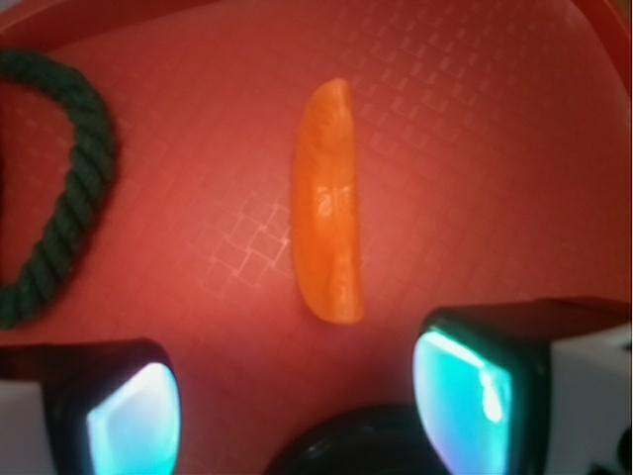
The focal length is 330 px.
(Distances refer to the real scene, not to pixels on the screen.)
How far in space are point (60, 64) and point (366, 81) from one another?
118 mm

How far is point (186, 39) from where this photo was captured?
0.402ft

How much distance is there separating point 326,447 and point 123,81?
0.149m

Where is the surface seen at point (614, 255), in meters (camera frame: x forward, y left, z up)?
(0.115, -0.123, -0.005)

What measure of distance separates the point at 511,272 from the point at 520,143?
50 millimetres

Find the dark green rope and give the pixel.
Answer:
[83, 192]

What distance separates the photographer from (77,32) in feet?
0.393

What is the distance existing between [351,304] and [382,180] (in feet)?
0.150

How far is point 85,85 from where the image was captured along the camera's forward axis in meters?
0.115

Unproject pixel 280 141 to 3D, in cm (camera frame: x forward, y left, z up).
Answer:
(11.8, 0.7, 3.7)

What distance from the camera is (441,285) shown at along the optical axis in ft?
0.370

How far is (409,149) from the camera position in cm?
11.9

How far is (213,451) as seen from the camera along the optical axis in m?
0.105

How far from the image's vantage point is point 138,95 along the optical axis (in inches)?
4.71

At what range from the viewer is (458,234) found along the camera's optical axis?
0.378 ft
